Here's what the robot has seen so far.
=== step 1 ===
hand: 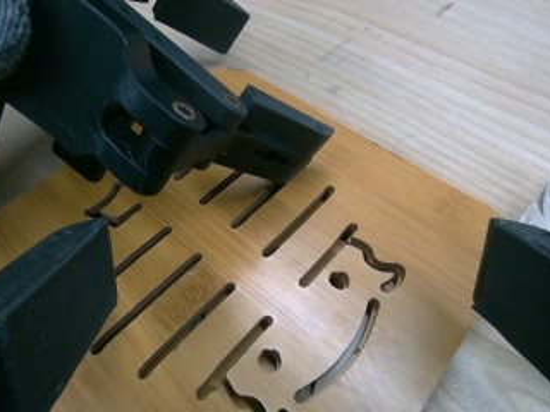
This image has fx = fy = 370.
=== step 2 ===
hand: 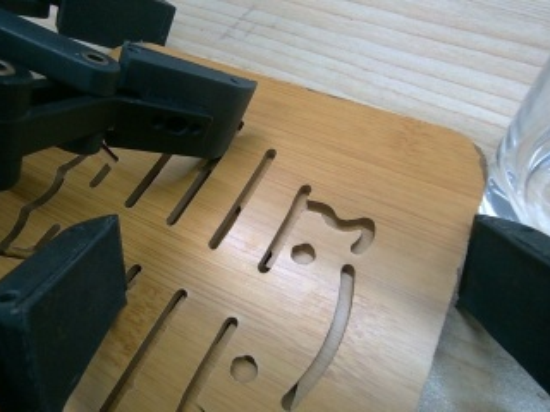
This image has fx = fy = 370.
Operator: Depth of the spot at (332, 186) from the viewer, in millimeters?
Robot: 96 mm
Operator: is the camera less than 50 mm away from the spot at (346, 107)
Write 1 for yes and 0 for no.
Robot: 0
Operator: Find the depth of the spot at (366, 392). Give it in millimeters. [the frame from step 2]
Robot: 73 mm
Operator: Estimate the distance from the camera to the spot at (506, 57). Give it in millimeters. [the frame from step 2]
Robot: 143 mm
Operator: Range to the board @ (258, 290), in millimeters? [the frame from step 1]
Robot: 113 mm
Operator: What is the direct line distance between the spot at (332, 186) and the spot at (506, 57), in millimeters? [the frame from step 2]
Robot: 100 mm
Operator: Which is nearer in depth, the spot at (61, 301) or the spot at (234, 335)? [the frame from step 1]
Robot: the spot at (61, 301)
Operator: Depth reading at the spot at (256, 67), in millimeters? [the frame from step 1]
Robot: 192 mm
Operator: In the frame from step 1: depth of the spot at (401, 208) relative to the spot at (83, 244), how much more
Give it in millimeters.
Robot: 59 mm
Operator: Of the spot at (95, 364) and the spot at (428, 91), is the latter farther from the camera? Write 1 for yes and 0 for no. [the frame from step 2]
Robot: 1
